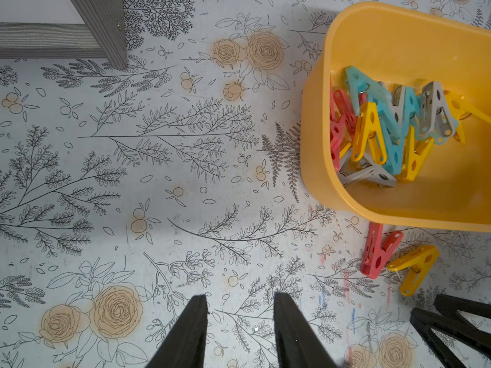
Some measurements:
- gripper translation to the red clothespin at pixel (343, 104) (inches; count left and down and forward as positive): (-4, -2, +6)
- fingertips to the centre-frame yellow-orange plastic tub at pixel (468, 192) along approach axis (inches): 5
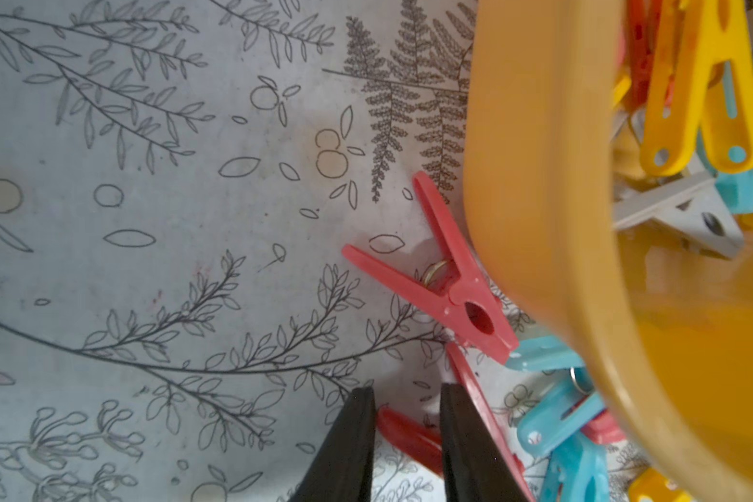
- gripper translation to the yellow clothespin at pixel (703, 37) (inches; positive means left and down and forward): (-3, -3, +1)
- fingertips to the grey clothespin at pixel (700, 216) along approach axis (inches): 1
